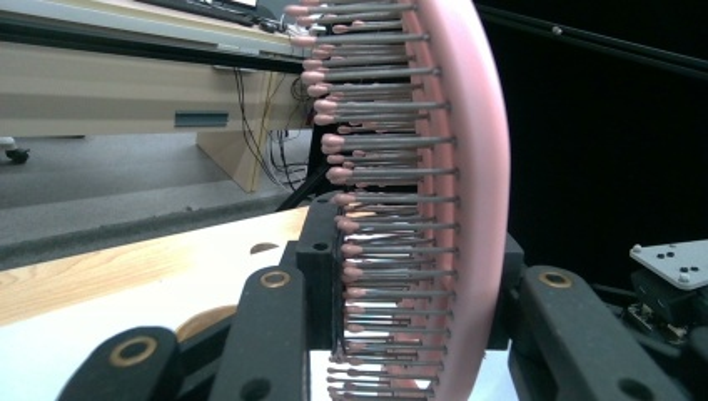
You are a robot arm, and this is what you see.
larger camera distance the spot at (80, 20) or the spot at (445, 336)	the spot at (80, 20)
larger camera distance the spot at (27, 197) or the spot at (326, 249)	the spot at (27, 197)
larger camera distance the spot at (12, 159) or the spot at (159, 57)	the spot at (12, 159)
